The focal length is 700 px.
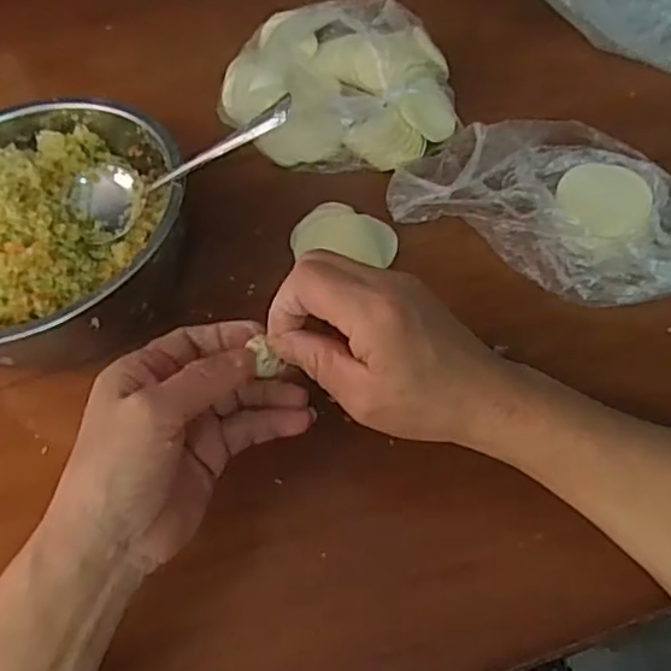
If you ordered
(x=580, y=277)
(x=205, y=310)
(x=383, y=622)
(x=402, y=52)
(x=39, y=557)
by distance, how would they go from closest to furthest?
(x=39, y=557)
(x=383, y=622)
(x=580, y=277)
(x=205, y=310)
(x=402, y=52)

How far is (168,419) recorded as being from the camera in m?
0.311

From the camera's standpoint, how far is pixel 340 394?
12.94 inches

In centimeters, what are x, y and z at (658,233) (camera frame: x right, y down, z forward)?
(20.8, -6.6, 43.2)

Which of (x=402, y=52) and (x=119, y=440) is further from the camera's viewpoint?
(x=402, y=52)

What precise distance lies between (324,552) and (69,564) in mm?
123

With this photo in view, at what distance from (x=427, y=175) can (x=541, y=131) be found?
0.082m

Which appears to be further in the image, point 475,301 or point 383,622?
point 475,301

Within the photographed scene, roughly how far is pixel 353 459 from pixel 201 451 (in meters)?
0.080

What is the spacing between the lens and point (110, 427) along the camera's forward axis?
12.16 inches

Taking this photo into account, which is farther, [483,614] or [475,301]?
[475,301]

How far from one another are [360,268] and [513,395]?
0.307ft

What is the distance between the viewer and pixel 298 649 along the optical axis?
13.51 inches

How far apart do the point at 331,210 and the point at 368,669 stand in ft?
0.919

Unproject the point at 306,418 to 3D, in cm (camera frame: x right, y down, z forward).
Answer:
(-1.4, 4.3, 36.3)

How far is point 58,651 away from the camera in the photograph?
30.1 cm

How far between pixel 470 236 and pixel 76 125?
0.897 feet

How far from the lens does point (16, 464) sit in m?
0.441

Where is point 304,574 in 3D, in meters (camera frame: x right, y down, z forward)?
(-0.015, 0.120, 0.359)

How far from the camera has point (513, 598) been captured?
0.349 m

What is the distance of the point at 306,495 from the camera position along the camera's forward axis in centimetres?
38.0

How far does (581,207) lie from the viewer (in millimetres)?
436

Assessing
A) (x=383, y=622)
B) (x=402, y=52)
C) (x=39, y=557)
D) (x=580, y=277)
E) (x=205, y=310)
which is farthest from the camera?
(x=402, y=52)
